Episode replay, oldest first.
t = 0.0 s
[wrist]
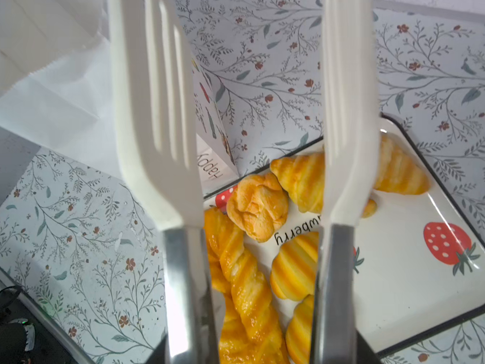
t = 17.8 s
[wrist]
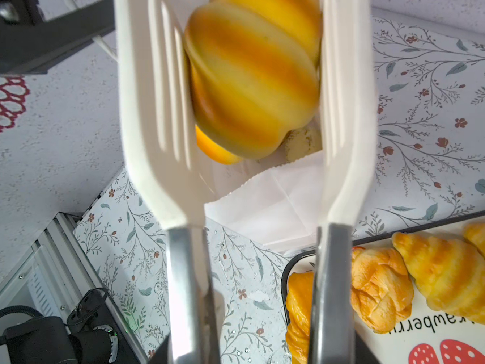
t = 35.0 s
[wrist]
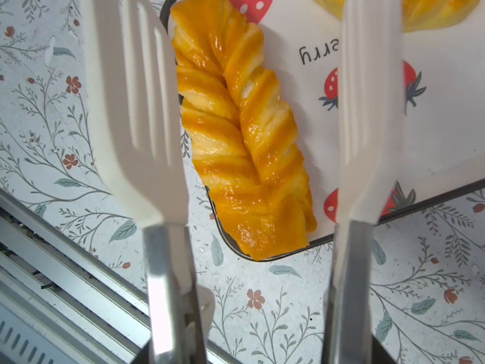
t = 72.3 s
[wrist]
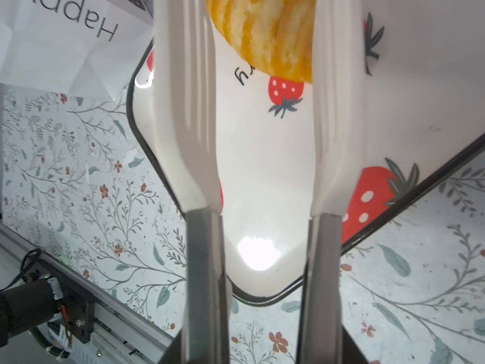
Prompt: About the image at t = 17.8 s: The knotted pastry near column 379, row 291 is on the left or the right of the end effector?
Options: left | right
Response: right

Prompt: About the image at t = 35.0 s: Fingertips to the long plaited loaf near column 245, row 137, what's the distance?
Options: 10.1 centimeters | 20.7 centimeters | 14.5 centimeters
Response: 14.5 centimeters

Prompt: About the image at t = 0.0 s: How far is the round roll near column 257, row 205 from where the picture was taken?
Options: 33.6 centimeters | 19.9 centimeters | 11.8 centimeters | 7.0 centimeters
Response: 33.6 centimeters

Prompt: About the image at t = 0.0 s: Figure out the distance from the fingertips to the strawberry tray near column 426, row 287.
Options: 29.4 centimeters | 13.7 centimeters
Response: 29.4 centimeters

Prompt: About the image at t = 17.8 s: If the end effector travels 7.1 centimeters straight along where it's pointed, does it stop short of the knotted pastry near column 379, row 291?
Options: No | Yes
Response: Yes

